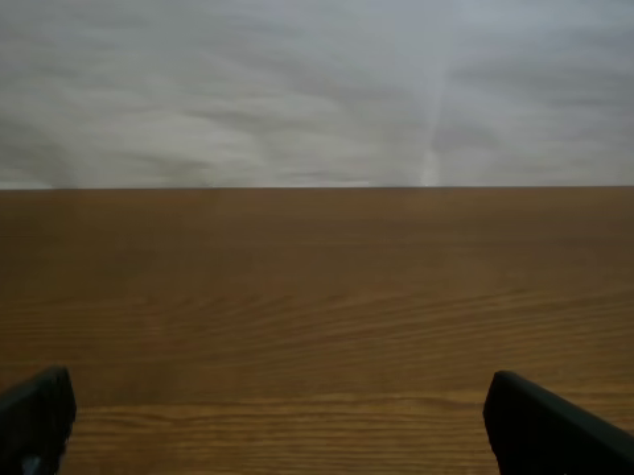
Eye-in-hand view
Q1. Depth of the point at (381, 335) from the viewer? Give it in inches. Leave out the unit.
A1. 14.7

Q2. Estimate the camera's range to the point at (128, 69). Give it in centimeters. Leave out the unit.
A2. 53.9

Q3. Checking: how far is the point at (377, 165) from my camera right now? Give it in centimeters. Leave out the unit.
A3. 65.3

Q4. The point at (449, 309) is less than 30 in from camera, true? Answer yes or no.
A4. Yes.

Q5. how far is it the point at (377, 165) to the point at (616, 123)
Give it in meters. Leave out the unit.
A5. 0.352

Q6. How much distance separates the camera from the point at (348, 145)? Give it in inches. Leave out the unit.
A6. 24.9

